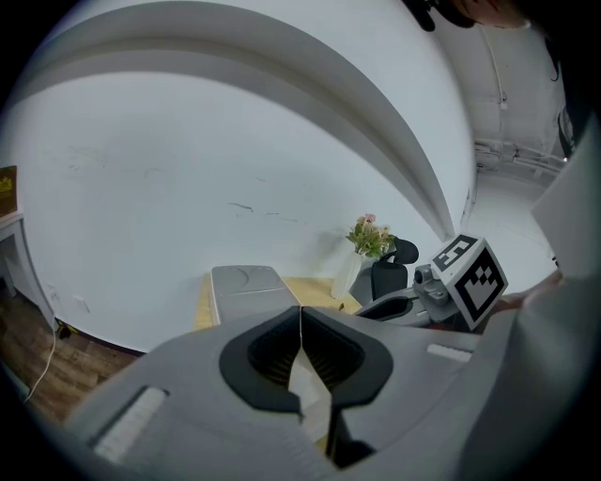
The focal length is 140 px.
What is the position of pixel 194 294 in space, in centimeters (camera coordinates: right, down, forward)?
(-40.4, 21.1, 44.4)

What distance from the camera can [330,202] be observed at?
0.563 metres

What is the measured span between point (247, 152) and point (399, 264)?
1126 millimetres

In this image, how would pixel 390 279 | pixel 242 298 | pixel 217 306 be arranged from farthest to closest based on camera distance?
pixel 390 279 > pixel 242 298 > pixel 217 306

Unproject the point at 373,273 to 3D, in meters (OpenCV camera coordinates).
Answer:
(0.391, 0.189, 0.710)

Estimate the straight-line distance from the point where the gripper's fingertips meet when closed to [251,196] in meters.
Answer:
0.405

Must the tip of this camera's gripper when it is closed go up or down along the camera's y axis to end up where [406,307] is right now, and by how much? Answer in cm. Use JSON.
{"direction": "down", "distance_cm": 3.7}

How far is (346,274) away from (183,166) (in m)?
0.669

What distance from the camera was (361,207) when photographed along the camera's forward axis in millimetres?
647

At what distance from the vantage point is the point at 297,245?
22.35 inches

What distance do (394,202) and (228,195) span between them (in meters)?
0.878

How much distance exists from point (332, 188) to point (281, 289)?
0.424m

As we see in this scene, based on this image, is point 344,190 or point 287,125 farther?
point 344,190

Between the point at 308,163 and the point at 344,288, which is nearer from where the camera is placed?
the point at 308,163

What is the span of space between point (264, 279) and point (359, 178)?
1.859 feet

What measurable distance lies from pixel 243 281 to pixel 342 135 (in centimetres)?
62.2

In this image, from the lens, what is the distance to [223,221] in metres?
0.416

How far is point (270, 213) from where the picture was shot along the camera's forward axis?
475 millimetres

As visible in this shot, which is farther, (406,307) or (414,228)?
(414,228)

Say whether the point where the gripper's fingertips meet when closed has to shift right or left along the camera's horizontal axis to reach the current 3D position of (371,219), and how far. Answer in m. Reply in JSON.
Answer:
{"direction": "right", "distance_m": 0.255}

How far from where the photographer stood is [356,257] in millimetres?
526

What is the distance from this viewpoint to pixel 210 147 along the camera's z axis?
32.5 centimetres

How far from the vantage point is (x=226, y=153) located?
350 millimetres

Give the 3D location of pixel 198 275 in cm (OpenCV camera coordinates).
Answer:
(-36.5, 13.1, 43.2)

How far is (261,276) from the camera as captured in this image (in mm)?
398

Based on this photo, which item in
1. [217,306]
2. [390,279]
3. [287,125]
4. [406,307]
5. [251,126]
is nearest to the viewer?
[406,307]

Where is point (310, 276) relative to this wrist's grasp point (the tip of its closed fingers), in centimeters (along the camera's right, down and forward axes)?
(3.5, 12.6, 55.0)
